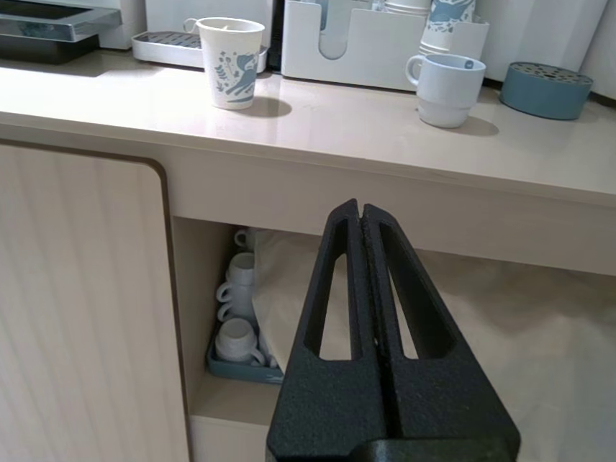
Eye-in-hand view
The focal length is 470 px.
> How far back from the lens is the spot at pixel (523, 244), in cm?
51.6 centimetres
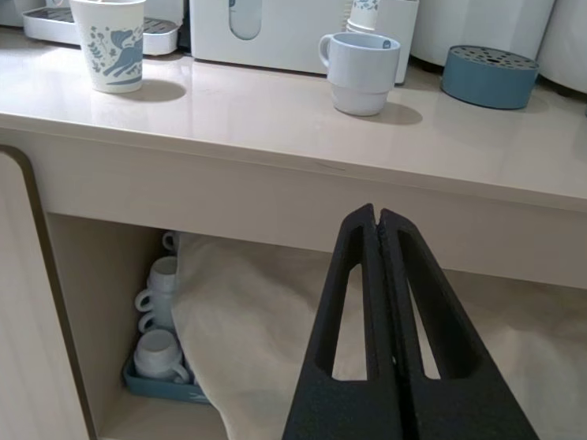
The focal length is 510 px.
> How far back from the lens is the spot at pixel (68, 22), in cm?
68.2 centimetres
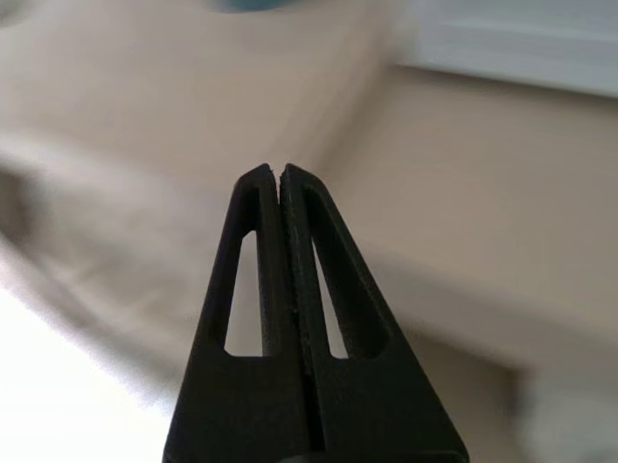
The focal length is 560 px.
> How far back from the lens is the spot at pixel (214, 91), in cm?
47.0 centimetres
